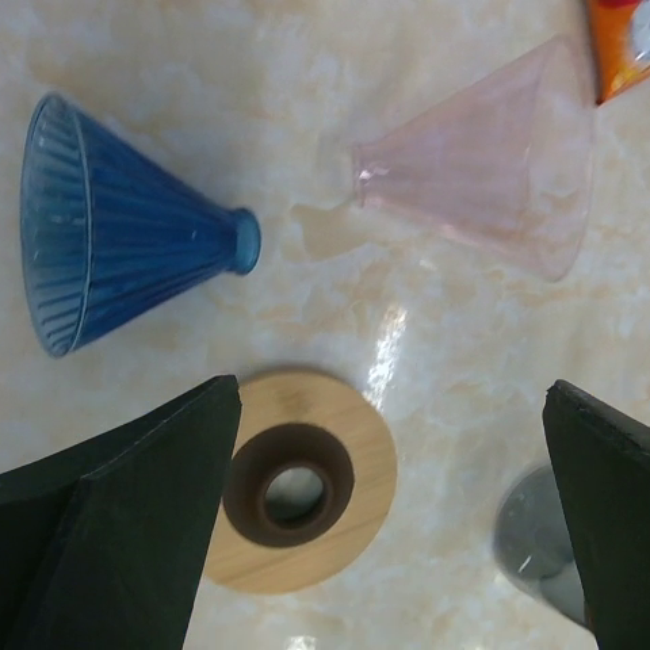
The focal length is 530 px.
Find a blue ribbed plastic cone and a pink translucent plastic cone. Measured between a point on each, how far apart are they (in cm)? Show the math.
Blue ribbed plastic cone: pixel (117, 233), depth ~ 17.4 cm
Pink translucent plastic cone: pixel (493, 165), depth ~ 30.5 cm
Offset across the image ~ 16.3 cm
Depth offset = 30.5 - 17.4 = 13.1 cm
Straight-line distance = sqrt(offset across the image**2 + depth offset**2) = sqrt(16.3**2 + 13.1**2) = 20.9 cm
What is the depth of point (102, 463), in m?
0.09
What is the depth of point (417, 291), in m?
0.30
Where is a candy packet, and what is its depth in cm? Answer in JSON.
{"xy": [638, 34], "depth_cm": 28.6}
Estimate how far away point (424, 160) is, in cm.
28.9
